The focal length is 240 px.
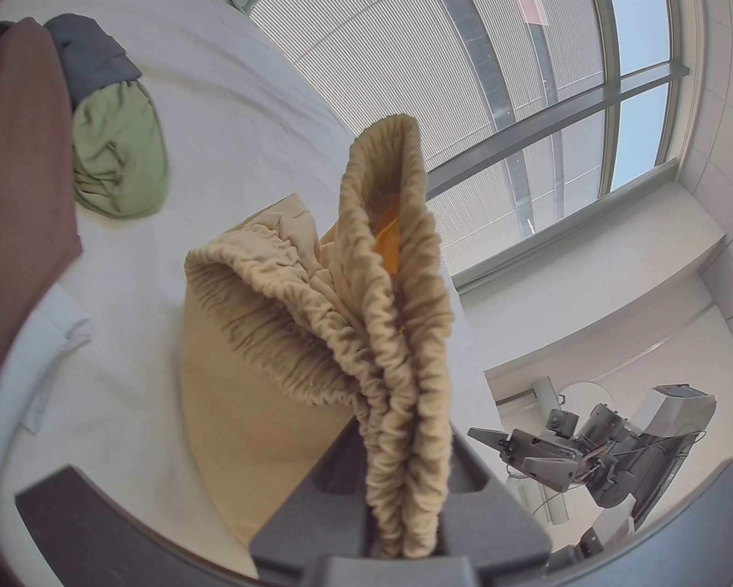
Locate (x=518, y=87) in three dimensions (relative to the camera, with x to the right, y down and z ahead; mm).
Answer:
(801, -1125, 870)

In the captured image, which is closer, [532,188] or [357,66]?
[357,66]

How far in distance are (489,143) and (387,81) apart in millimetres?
714

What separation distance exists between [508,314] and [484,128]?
1.446 m

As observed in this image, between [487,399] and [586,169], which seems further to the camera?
[586,169]

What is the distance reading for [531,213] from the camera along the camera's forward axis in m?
1.575

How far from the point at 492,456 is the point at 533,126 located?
1.648 m

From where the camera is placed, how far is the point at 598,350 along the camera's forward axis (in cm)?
170.3

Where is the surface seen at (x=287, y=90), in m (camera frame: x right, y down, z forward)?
(-0.232, -0.541, 0.510)

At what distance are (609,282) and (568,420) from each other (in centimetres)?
205.3

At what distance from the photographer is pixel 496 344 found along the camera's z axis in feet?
5.956

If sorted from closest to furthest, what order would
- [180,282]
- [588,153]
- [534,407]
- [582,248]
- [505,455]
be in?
[180,282] < [505,455] < [588,153] < [582,248] < [534,407]

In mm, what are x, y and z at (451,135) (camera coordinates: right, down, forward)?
(466, -899, 1138)

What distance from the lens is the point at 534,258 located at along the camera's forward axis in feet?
5.766

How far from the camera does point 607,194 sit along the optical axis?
1334 millimetres

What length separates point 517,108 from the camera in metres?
0.980

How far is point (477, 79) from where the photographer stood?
850mm

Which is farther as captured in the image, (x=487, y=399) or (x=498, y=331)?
(x=498, y=331)

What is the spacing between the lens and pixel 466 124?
1086 millimetres

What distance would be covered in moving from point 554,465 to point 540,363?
244.9cm

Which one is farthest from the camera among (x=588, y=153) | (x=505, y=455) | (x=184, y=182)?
(x=588, y=153)

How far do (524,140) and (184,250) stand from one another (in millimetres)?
1592

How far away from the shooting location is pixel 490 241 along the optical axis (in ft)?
5.750
